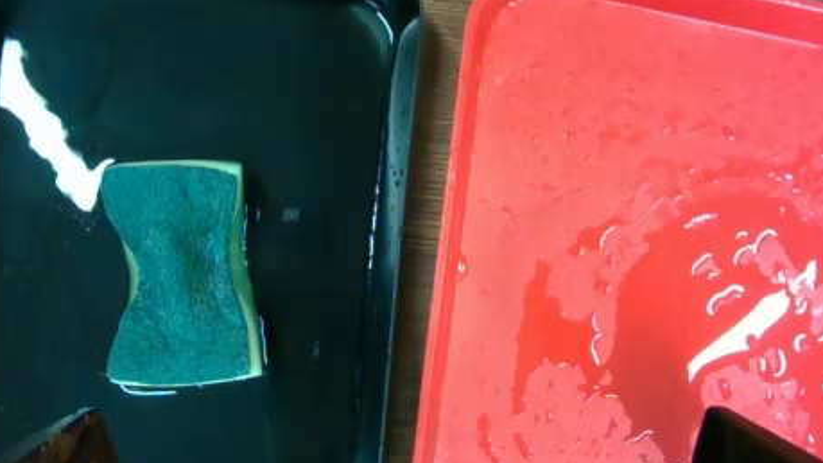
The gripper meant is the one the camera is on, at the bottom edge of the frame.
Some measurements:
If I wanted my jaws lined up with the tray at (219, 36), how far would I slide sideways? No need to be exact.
The left/right gap between the gripper fingers and the tray at (219, 36) measures 3 inches left.
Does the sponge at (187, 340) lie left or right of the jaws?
To line up with the sponge, the gripper must shift left.
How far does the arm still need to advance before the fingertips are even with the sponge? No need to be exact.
Measured along the approach axis, the fingertips are short of the sponge by 4 inches.
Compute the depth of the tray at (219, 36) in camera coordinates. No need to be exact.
The distance between the camera and the tray at (219, 36) comes out to 10 inches.
